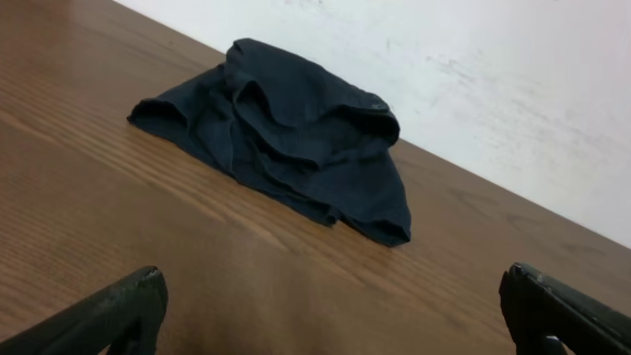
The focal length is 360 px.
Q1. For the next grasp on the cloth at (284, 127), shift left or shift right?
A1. Left.

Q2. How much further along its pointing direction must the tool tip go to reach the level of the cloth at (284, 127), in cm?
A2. 30.6 centimetres.

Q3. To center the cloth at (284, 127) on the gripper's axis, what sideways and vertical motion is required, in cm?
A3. Left 5.7 centimetres, then down 7.5 centimetres.

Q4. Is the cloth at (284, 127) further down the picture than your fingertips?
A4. No.

